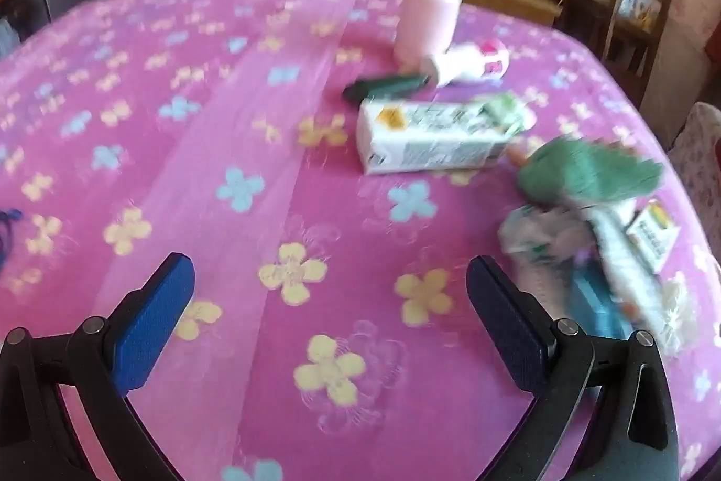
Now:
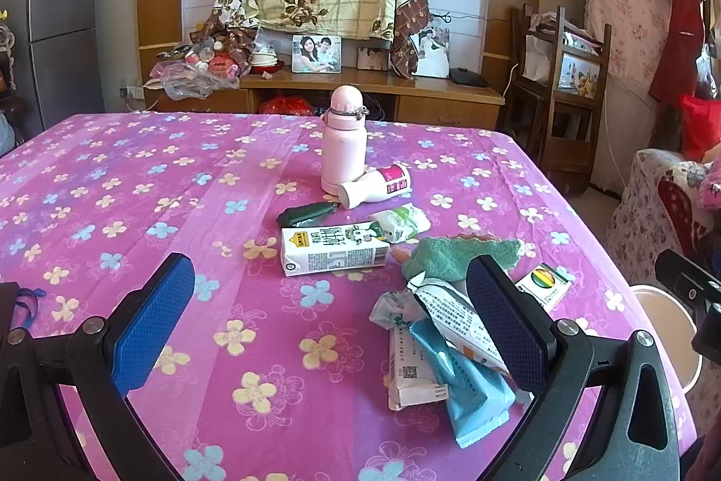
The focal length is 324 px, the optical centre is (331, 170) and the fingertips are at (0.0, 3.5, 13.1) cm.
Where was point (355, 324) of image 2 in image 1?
[470, 251]
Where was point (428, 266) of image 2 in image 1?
[566, 177]
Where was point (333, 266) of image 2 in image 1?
[435, 162]
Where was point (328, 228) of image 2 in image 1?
[428, 108]
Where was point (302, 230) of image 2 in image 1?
[392, 105]
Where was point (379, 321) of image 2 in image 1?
[516, 253]
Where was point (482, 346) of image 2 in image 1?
[648, 302]
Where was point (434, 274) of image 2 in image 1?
[573, 190]
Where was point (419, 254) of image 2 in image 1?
[552, 158]
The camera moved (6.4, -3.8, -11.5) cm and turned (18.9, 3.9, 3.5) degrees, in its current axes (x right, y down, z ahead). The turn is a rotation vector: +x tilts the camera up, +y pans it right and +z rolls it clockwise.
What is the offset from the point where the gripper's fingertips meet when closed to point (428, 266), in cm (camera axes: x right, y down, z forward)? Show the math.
In image 1: (566, 177)
Lens distortion: too large to triangulate
Depth by eye ≈ 30.6 cm
Right of the camera ≈ 9.8 cm
Down from the camera ≈ 9.7 cm
From the fingertips = (right, down, depth) - fingertips = (9.8, 9.7, 30.6) - (0.0, 3.5, 13.1) = (9.8, 6.2, 17.5) cm
Would closing now pinch that exact spot? no
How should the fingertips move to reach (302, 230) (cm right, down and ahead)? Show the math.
In image 1: (392, 105)
Lens distortion: small
Corrected for the turn = (392, 105) rotated by (-18.9, -3.9, -3.5) degrees = (368, 210)
Disparity in x = 368 - 302 = 66 px
Pixels from centre = 368 - 331 = 37 px
Depth = (focal length * move right - pixels from centre * move ahead) / disparity = (324 * 6.4 - 37 * (-11.5)) / 66 = (2073.6 - (-425.5)) / 66 = 2499.1 / 66 = 37.9 cm
Right of the camera = (x - centre x) * depth / focal length = (302 - 331) * 37.9 / 324 = -3.4 cm
Down from the camera = (y - centre y) * depth / focal length = (230 - 170) * 37.9 / 324 = 7.0 cm
From the fingertips = (right, down, depth) - fingertips = (-3.4, 7.0, 37.9) - (0.0, 3.5, 13.1) = (-3.4, 3.5, 24.8) cm
Would closing now pinch that exact spot? no
